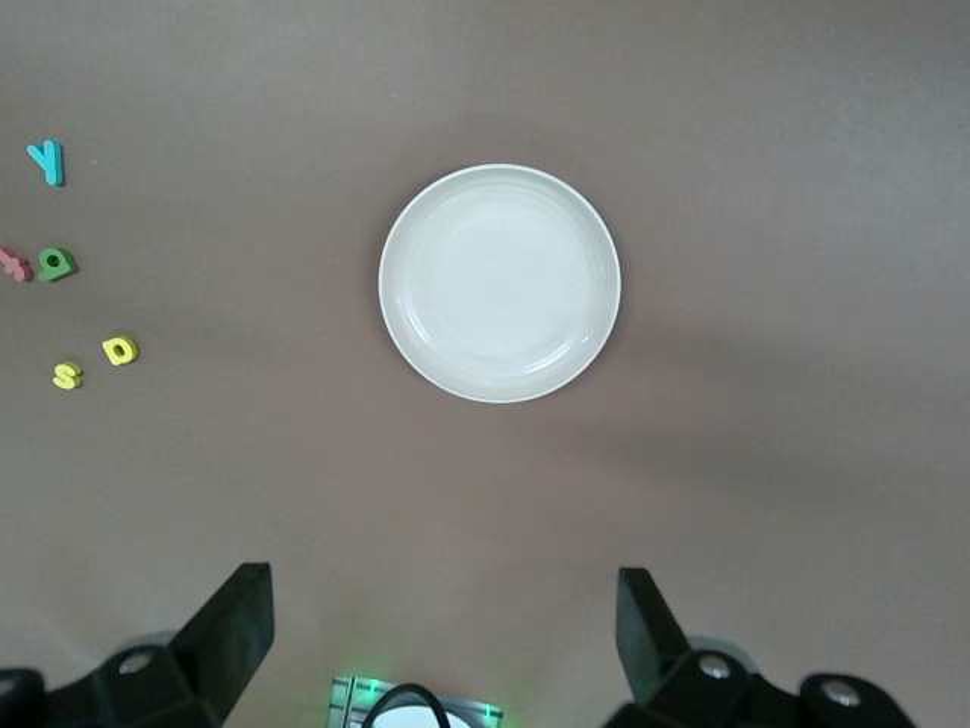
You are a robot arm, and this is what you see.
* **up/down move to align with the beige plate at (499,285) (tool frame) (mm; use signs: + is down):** -89
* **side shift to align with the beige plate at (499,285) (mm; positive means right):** 23
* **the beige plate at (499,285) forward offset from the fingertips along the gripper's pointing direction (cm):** 35.0
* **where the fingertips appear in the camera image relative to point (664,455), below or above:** below
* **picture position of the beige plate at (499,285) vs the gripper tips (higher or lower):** higher
